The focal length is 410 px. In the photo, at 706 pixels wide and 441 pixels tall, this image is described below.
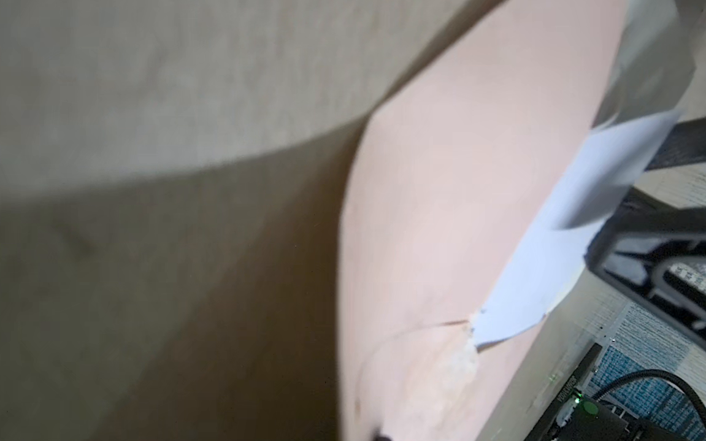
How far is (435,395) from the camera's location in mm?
115

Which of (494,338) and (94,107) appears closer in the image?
(94,107)

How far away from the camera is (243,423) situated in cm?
6.1

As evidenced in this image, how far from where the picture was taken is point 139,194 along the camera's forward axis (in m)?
0.036

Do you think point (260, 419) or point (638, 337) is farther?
point (638, 337)

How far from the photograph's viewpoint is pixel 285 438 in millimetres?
72

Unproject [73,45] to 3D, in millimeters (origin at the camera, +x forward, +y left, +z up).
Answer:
(29, 19, 11)

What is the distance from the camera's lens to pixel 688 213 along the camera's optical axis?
8.8cm

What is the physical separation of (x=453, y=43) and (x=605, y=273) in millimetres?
77

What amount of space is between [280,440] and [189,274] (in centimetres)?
4.1

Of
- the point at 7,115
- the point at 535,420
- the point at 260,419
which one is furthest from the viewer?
the point at 535,420

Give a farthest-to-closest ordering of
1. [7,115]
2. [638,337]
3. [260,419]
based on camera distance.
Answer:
[638,337]
[260,419]
[7,115]

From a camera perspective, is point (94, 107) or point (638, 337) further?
point (638, 337)

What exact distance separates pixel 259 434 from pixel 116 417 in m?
0.026

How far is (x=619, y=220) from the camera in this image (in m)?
0.094

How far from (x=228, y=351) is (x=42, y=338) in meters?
0.020

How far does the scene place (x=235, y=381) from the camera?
2.21 inches

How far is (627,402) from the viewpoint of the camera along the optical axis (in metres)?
0.709

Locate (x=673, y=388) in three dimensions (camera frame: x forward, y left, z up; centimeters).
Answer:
(65.4, -53.0, -26.0)

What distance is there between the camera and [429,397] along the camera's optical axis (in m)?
0.113

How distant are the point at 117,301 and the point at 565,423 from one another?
0.514 m

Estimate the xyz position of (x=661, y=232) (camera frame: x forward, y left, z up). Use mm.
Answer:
(87, -68, -2)

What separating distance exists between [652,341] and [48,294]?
2.757ft
